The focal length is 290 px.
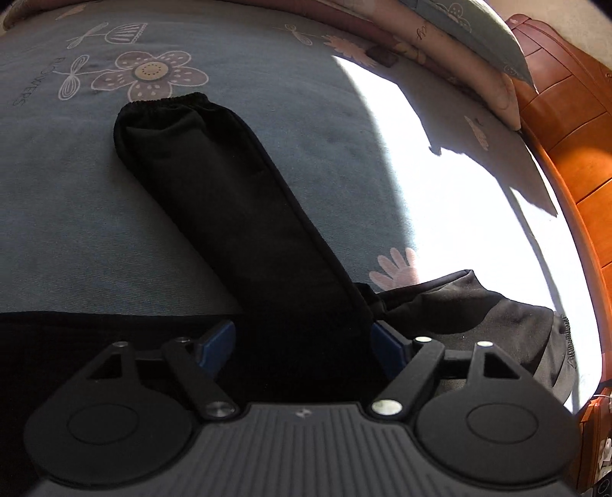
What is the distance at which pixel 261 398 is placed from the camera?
192 mm

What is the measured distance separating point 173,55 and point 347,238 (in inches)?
15.62

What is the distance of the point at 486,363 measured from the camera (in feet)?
0.260

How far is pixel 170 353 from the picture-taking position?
87 mm

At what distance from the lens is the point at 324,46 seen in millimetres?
506

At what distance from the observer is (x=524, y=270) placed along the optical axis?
41.2 centimetres

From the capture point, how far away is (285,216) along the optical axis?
247mm

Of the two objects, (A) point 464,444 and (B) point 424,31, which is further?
(B) point 424,31

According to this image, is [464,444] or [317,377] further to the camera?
[317,377]

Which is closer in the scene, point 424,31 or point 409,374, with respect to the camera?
point 409,374

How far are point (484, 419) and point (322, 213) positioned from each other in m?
0.259

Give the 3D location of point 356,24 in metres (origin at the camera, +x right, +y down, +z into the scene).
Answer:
(0.153, -0.659, 0.595)

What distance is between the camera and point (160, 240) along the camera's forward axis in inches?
8.64

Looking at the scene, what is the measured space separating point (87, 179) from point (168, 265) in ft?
0.432

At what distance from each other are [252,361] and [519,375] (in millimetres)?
177

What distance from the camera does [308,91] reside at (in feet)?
1.281

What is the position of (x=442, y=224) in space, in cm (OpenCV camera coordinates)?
(19.6, -4.6, 36.4)

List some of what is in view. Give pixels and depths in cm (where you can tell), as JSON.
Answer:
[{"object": "blue flowered bedsheet", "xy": [77, 199], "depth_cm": 20.3}, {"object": "wooden headboard", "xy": [565, 126]}]
